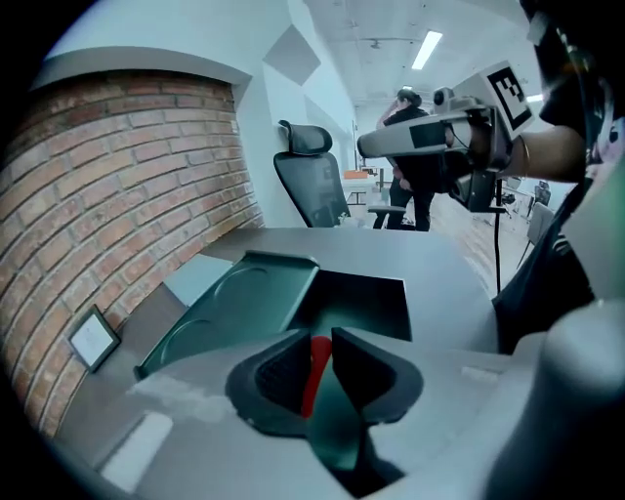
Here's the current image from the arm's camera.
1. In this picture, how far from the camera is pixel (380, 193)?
The camera is 3441 mm from pixel (380, 193).
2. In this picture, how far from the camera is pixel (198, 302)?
The camera is 169 mm from pixel (198, 302).
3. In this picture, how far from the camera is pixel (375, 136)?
The camera is 102 mm from pixel (375, 136).
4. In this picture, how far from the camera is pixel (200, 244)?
The camera is 462 mm from pixel (200, 244).
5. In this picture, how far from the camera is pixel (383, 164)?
The camera is 3837 mm from pixel (383, 164).
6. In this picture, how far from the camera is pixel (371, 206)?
The camera is 872 mm from pixel (371, 206).
